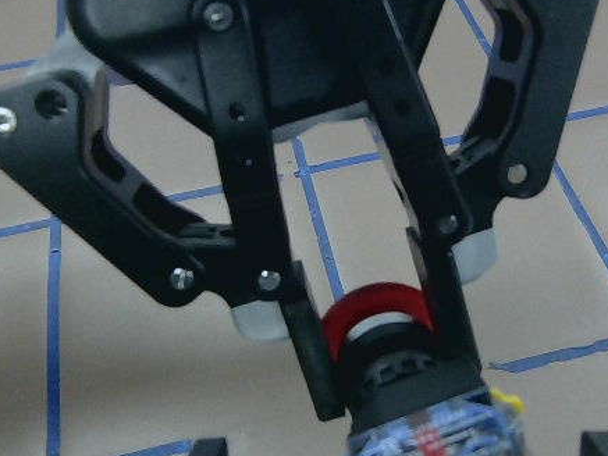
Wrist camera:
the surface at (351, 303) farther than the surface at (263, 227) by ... 3.1 centimeters.
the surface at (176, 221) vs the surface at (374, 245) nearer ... The surface at (176, 221).
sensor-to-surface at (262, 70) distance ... 13.8 centimeters.
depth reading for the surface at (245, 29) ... 13.3 centimeters.
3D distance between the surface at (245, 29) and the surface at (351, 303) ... 8.3 centimeters.
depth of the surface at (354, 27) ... 13.3 centimeters.
